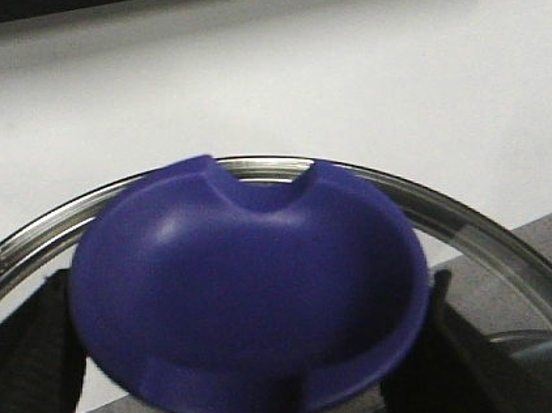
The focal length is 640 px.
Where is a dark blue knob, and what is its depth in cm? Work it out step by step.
Location: (241, 303)
Edge pixels: (70, 285), (426, 298)
Apparent size = sqrt((426 - 70)^2 + (298 - 285)^2) = 356 px
Actual size: about 5.3 cm
Depth = focal length * actual size / apparent size = 640 * 5.3 / 356 = 9.5 cm
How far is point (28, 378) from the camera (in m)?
0.084
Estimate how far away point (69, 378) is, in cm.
10.1
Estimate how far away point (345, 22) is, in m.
0.440
